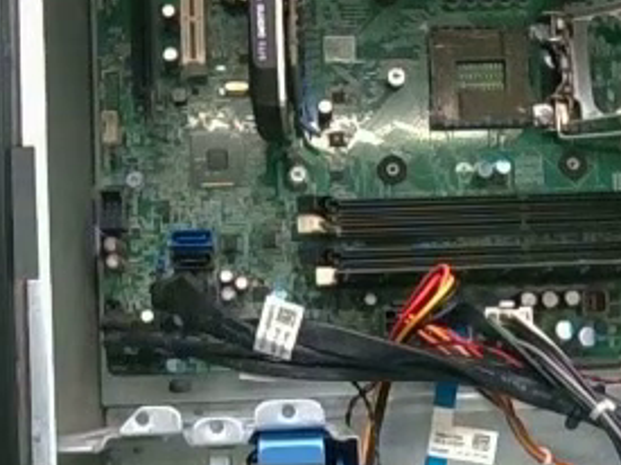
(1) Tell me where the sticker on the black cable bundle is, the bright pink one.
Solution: The sticker is white, not pink; it's at lower center-left.
(2) Of the green motherboard at (385,73) and point (64,323), which is a longer way from the camera? Answer in a sentence.
Solution: Of the green motherboard at (385,73) and point (64,323), the more remote from the camera is the green motherboard at (385,73).
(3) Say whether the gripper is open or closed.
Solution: Can't tell; no gripper is clearly visible
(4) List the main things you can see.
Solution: Motherboard, CPU socket, memory slots, cables, white labels, blue plastic part, metal case
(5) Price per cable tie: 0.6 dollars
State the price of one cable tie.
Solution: One cable tie costs 0.6 dollars.
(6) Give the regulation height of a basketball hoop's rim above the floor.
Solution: 10 feet (about 3.05 m)
